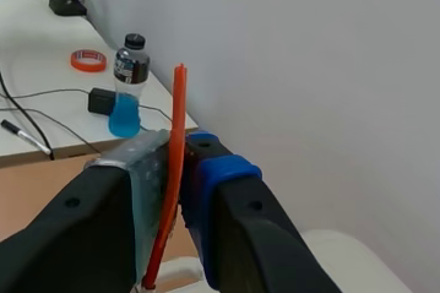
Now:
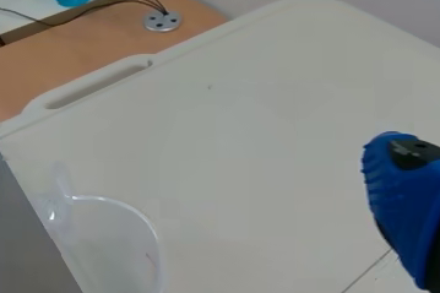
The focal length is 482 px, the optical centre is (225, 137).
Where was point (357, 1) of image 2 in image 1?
[376, 225]
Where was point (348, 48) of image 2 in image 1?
out of view
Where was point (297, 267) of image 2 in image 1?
out of view
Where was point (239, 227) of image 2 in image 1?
out of view
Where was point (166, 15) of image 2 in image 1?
hidden
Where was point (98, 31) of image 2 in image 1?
hidden
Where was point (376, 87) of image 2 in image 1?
out of view
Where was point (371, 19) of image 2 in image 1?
[391, 272]
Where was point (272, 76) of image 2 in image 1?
out of view
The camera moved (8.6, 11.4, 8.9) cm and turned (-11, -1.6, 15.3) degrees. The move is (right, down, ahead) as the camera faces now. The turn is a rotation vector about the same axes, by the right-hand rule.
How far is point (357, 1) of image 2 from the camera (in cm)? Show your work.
Same point in image 1: (376, 225)
Lens distortion: small
Corrected for the turn = (376, 225) rotated by (11, 1.6, -15.3) degrees = (395, 88)
Disparity in y = 88 - 1 = 87 px
Pixels from centre = 88 - 137 = -49 px
Depth = (focal length * move down - pixels from centre * move ahead) / disparity = (482 * 11.4 - (-49) * 8.9) / 87 = (5494.8 - (-436.1)) / 87 = 5930.9 / 87 = 68.2 cm
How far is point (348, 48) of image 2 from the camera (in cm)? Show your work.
Same point in image 1: out of view, so can't triangulate
Depth by eye ~ 45.9 cm
